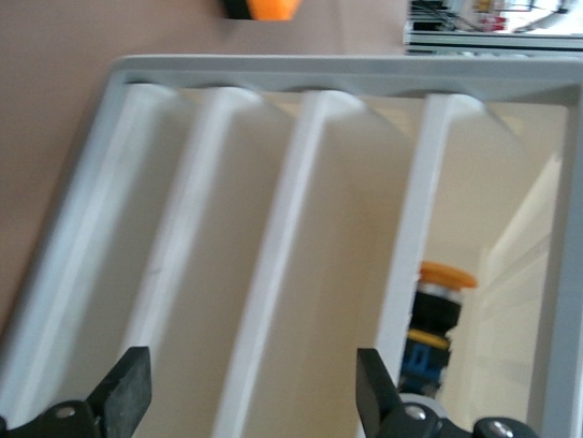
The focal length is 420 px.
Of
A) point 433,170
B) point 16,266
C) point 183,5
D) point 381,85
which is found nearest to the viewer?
point 433,170

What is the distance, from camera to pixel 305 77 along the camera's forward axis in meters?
0.24

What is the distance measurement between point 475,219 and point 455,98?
0.599 feet

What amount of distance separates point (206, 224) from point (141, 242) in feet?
0.17

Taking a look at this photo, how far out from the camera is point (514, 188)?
287 mm

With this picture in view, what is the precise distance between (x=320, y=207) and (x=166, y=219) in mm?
90

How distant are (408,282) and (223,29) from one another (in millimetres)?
320

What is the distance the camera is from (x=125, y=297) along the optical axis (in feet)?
0.86

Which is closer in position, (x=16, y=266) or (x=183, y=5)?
(x=16, y=266)

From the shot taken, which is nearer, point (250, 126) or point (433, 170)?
point (433, 170)

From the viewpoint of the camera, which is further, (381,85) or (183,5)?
(183,5)

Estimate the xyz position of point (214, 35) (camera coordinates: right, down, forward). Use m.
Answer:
(-0.072, -0.171, 0.386)

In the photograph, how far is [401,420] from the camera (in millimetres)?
107

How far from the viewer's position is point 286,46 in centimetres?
52.5

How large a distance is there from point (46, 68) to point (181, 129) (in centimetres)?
8.9

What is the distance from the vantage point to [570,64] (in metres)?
0.19

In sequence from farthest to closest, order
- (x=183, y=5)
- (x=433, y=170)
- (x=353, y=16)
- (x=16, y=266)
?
1. (x=353, y=16)
2. (x=183, y=5)
3. (x=16, y=266)
4. (x=433, y=170)

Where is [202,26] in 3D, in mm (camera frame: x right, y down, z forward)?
(-80, -172, 368)

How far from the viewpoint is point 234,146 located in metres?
0.27

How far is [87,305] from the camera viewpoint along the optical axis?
26.6cm

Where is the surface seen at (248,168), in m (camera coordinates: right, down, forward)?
(-0.027, -0.032, 0.264)

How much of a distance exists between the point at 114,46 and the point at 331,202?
0.612ft

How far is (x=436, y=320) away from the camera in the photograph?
0.22 meters
